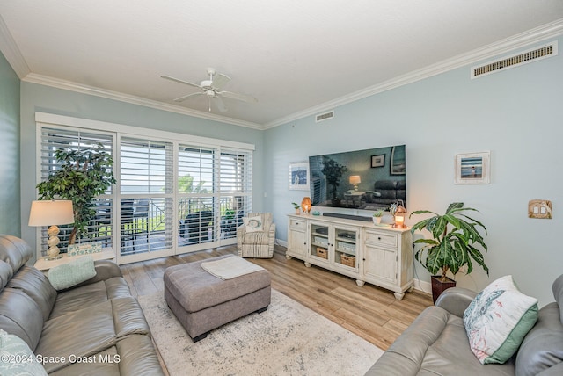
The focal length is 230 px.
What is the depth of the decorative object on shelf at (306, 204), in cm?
430.5
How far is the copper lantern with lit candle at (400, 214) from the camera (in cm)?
299.4
